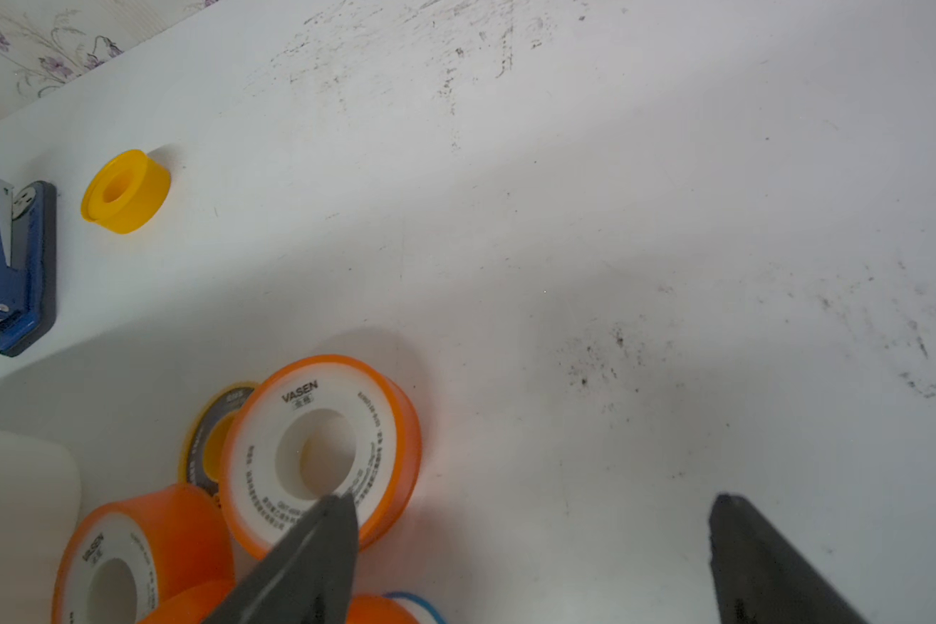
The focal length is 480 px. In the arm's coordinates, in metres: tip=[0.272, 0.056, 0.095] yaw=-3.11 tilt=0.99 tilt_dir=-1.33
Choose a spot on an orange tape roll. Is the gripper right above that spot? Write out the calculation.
Orange tape roll: at (325, 433)
Going straight down, the gripper lands at: (601, 524)
Gap right in the picture ~ -0.115 m
Gap up in the picture ~ 0.032 m
Picture right, in the arm's axes = (cos(yaw), sin(yaw)) = (cos(-3.11), sin(-3.11)) = (-1.000, -0.032)
Picture up, in the arm's axes = (-sin(yaw), cos(yaw)) = (0.032, -1.000)
Move = gap right * picture right + gap up * picture up = -0.115 * (-1.000, -0.032) + 0.032 * (0.032, -1.000) = (0.116, -0.028) m
New position = tip + move = (0.272, 0.056) + (0.116, -0.028) = (0.388, 0.028) m
Length of the move = sqrt(0.116**2 + (-0.028)**2) = 0.119 m
Lined up (within 0.02 m)? 0.119 >= 0.02, so no
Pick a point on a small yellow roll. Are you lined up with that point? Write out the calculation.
Small yellow roll: at (125, 195)
Going straight down, the gripper lands at: (601, 524)
Gap right in the picture ~ -0.311 m
Gap up in the picture ~ 0.184 m
Picture right, in the arm's axes = (cos(yaw), sin(yaw)) = (cos(-3.11), sin(-3.11)) = (-1.000, -0.032)
Picture up, in the arm's axes = (-sin(yaw), cos(yaw)) = (0.032, -1.000)
Move = gap right * picture right + gap up * picture up = -0.311 * (-1.000, -0.032) + 0.184 * (0.032, -1.000) = (0.317, -0.174) m
New position = tip + move = (0.272, 0.056) + (0.317, -0.174) = (0.589, -0.118) m
Length of the move = sqrt(0.317**2 + (-0.174)**2) = 0.362 m
Lined up (within 0.02 m)? 0.362 >= 0.02, so no
